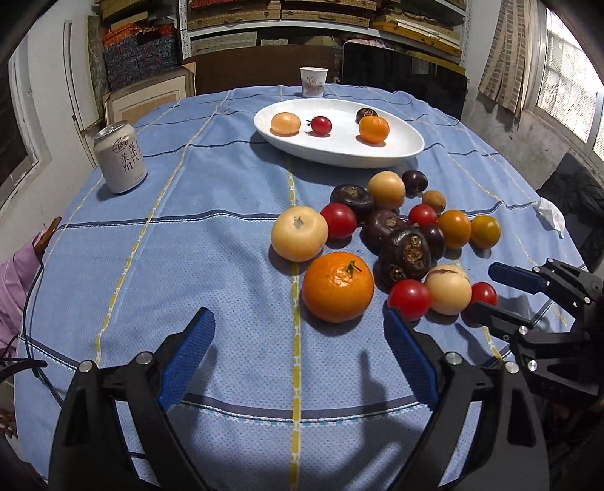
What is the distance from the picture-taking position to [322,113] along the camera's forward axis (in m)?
0.382

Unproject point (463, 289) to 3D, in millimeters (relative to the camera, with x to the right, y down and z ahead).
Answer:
(118, 29, 135)

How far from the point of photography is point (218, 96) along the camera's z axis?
54.5 cm

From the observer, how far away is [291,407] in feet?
0.367

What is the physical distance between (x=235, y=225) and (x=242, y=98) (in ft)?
1.616

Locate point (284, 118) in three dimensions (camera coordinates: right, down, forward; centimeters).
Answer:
(-2.1, -18.9, 30.0)

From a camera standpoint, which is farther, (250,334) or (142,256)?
(142,256)

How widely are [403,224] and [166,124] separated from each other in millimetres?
515

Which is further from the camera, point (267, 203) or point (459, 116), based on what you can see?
point (459, 116)

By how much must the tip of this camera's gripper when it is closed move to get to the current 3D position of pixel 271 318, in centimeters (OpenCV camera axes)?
(-1.8, 1.2, 2.1)

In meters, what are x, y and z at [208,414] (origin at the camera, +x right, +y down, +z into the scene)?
(-0.052, 0.096, 0.103)

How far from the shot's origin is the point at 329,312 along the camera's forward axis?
13.2cm

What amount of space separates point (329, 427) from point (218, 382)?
72 millimetres

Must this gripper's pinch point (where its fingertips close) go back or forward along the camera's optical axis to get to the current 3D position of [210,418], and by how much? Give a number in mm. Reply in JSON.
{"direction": "back", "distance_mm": 30}

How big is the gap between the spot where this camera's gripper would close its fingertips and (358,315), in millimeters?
40

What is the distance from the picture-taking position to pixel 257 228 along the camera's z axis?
20.4cm

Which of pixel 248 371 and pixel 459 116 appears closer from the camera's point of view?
pixel 248 371

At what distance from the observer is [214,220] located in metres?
0.210

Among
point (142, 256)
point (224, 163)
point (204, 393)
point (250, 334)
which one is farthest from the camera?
point (224, 163)

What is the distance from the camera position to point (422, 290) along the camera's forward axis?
0.139m

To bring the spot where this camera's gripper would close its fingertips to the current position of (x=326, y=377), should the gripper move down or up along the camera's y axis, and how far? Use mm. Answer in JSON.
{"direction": "down", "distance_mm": 42}

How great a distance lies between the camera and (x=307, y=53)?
3.293 feet

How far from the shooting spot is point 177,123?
40.1 centimetres

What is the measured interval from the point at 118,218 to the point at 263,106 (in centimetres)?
40.0

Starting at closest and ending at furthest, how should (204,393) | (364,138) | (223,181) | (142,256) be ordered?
(204,393), (142,256), (223,181), (364,138)

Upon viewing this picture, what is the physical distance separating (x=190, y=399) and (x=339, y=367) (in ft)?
0.311

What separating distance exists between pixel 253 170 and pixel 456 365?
0.882 feet
